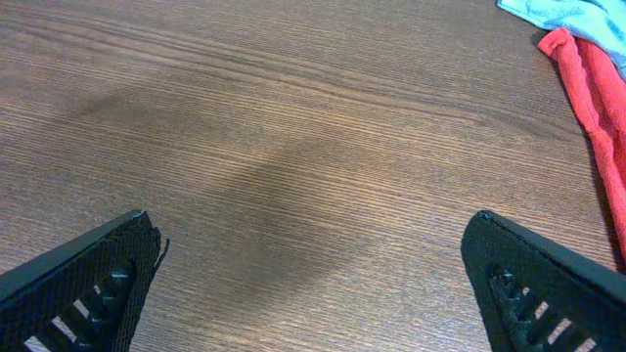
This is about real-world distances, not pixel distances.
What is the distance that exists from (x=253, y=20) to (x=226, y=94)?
99mm

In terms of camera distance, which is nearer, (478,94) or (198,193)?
(198,193)

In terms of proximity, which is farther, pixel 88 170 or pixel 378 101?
pixel 378 101

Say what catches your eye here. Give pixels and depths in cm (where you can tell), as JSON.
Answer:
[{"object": "red shirt", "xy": [592, 98], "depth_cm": 26.6}, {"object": "grey shirt", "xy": [573, 12]}]

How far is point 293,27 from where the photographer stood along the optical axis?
310 millimetres

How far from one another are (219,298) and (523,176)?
0.767ft

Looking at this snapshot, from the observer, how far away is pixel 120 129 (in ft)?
0.81

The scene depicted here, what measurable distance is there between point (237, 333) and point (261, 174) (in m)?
0.10

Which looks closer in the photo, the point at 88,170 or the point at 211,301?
the point at 211,301

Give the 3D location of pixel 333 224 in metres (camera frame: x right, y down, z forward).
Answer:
(0.015, 0.034, 0.215)

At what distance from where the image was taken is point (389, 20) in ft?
1.05

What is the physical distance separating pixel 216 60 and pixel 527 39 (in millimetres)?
304

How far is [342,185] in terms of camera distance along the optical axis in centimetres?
22.9

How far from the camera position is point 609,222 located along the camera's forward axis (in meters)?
0.22

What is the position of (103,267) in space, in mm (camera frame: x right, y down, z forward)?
(-50, 22, 75)

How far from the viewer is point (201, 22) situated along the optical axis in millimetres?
309

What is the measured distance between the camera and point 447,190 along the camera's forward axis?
0.23 meters

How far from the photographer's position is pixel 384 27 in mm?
315
